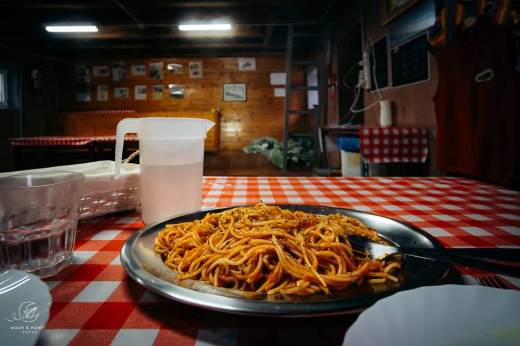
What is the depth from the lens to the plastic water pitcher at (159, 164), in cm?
73.4
